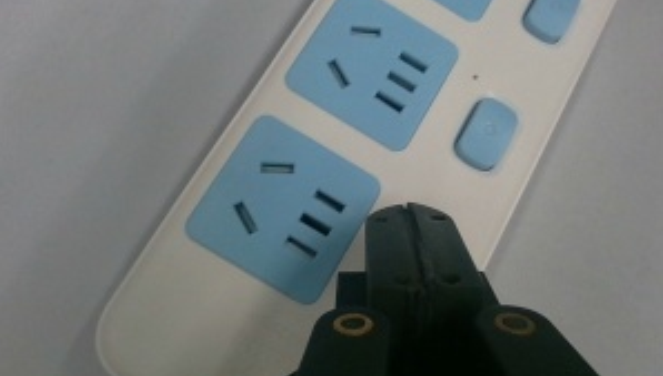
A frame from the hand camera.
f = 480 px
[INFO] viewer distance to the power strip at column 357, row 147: 11.8 cm
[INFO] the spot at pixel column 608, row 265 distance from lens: 14.6 cm
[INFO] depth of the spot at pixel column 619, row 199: 15.2 cm
